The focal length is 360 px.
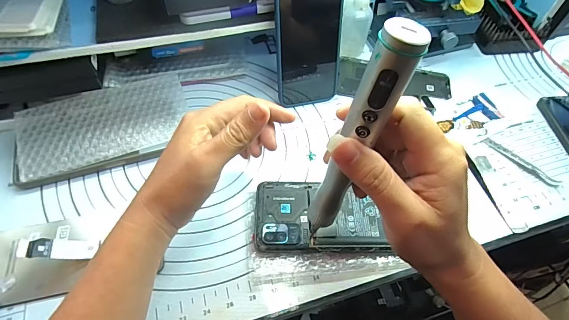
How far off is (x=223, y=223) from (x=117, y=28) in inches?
8.94

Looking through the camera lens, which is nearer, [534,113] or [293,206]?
[293,206]

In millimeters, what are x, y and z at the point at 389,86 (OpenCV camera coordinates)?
(54, -38, 180)

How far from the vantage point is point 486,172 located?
1.315 feet

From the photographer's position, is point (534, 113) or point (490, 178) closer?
point (490, 178)

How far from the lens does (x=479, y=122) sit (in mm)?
441

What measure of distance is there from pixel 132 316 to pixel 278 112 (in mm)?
194

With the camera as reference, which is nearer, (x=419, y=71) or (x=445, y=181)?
(x=445, y=181)

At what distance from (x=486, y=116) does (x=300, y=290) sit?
324 millimetres

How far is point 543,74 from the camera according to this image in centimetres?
49.1

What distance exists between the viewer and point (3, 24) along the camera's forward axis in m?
0.32

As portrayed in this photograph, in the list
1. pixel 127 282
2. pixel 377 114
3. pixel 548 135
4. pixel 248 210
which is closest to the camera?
pixel 377 114

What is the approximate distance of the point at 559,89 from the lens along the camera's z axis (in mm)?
467

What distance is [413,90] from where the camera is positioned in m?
0.47

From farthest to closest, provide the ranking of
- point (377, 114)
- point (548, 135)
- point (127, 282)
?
point (548, 135) → point (127, 282) → point (377, 114)

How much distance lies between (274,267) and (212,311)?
0.06m

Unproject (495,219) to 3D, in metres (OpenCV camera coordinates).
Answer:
(0.226, 0.064, 0.377)

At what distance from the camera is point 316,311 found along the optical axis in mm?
761

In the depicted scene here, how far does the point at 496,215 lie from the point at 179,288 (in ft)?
1.08

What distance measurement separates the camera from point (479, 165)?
407 millimetres

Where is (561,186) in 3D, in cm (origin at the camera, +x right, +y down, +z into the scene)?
(31.5, 3.0, 39.4)

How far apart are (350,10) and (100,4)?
0.29 meters

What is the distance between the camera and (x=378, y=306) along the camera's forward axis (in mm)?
735
